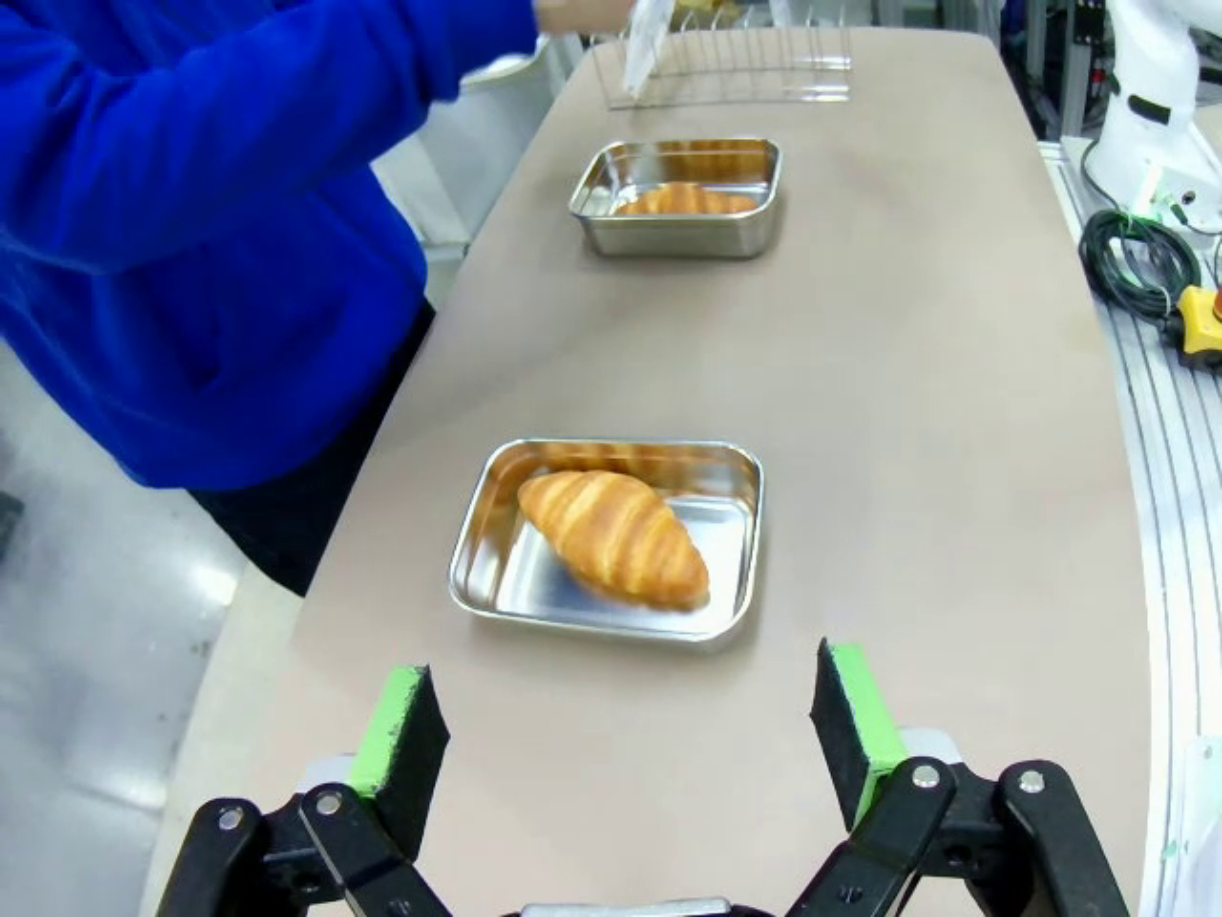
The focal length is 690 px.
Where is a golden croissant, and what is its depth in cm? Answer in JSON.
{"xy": [604, 520], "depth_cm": 42.3}
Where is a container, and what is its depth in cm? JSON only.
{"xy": [739, 163], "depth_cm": 61.4}
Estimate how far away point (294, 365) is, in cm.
51.1
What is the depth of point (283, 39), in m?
0.300
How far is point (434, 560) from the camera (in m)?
0.491
